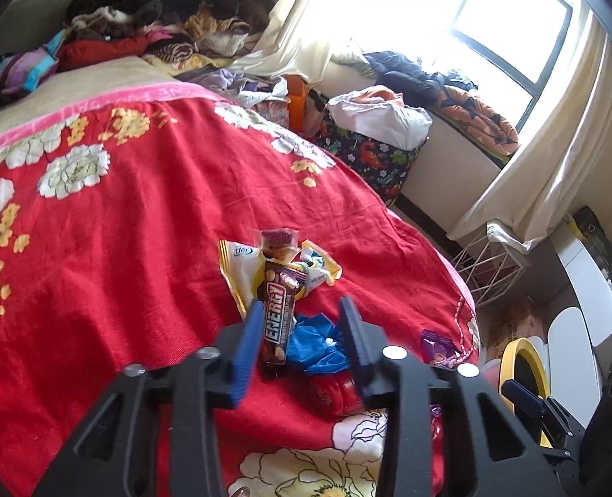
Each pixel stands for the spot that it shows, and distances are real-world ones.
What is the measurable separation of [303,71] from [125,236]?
5.240 ft

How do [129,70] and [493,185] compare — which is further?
[493,185]

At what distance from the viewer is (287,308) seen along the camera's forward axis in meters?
0.162

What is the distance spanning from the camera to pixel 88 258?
0.464 ft

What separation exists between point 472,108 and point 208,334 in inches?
61.65

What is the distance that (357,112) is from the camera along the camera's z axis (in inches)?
36.76

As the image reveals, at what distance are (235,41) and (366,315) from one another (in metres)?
1.606

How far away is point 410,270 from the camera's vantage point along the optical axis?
0.298 m

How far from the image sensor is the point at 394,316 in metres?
0.233

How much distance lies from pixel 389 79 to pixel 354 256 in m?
1.371

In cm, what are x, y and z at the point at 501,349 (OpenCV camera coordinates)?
(96.3, 49.4, 87.4)

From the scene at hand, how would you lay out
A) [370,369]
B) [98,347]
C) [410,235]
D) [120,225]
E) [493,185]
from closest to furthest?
[370,369], [98,347], [120,225], [410,235], [493,185]

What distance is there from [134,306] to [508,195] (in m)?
1.445

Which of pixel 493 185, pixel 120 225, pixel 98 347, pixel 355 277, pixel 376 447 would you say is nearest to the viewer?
pixel 98 347

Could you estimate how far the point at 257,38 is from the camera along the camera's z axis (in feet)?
3.783

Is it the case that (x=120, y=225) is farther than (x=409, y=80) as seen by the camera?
No

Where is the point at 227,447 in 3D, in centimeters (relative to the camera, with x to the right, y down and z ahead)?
(-4.5, 11.8, 10.8)

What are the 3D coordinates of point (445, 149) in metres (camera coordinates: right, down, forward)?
(0.794, -0.555, 1.185)

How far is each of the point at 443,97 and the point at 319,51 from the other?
804mm

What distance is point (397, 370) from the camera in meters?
0.068

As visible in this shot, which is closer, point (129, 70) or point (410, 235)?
point (410, 235)

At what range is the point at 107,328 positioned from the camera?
11.1 cm

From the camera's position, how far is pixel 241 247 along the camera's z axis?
17.9 centimetres
